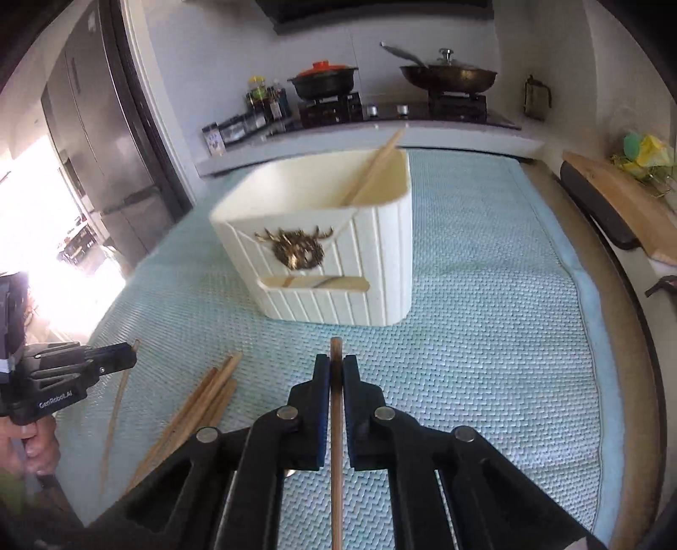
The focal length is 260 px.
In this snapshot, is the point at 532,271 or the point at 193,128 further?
the point at 193,128

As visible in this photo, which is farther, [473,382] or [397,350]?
[397,350]

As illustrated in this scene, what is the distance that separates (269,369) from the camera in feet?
0.780

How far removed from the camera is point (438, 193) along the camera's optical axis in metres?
0.387

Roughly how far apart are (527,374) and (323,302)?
0.202m

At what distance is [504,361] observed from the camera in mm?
192

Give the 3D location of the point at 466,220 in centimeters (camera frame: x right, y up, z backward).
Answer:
(18.9, 10.3, -32.8)

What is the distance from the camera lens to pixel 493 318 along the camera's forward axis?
222 mm

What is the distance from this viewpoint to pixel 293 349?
0.248 metres

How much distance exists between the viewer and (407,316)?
0.247 meters

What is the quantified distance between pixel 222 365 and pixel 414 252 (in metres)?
0.255

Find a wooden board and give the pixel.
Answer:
[622,203]

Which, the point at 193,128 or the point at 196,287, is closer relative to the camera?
the point at 196,287

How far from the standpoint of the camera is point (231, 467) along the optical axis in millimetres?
59

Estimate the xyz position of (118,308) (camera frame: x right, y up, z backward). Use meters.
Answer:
(-0.411, -0.030, -0.367)

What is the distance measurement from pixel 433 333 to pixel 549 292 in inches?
6.10

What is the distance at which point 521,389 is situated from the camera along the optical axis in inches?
6.72

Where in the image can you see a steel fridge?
(97, 143)

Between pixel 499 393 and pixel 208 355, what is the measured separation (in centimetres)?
29.5
